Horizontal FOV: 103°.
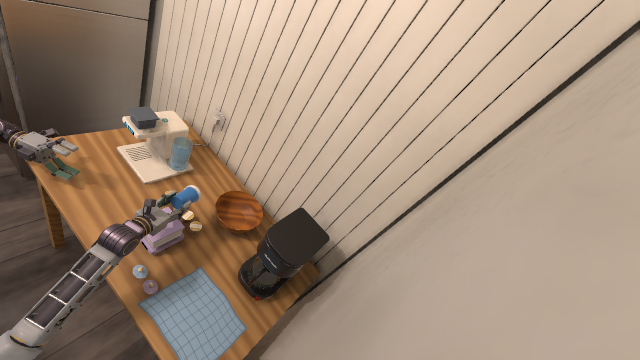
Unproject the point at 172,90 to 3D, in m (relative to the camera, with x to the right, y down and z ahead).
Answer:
(-0.856, -0.519, 1.493)

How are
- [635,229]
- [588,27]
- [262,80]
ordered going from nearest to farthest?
[635,229] < [588,27] < [262,80]

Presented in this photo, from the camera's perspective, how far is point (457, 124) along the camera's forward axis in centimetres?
77.0

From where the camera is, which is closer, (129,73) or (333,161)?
(333,161)

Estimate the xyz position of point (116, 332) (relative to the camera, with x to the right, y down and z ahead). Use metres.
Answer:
(-1.050, 0.787, 1.327)

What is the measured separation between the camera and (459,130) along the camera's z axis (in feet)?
2.536

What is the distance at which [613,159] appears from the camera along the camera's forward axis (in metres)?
0.251

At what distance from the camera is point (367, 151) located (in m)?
0.954

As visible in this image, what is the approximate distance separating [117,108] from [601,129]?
211.5cm

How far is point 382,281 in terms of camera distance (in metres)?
0.522

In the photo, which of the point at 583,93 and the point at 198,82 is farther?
the point at 198,82

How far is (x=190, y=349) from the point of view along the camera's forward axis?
82.9cm

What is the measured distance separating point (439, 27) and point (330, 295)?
34.35 inches

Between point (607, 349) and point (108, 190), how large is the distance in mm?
1328

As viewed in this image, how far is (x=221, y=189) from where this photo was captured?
1302 millimetres

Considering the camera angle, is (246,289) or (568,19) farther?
(246,289)

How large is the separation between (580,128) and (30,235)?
224.2 cm

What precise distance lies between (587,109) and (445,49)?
418 millimetres

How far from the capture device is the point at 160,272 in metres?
0.928

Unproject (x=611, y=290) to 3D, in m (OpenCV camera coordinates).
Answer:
(0.171, 0.065, 0.151)

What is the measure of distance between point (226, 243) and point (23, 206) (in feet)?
4.381

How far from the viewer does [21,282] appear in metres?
1.271

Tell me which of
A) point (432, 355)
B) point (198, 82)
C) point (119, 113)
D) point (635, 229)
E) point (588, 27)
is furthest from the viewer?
point (119, 113)
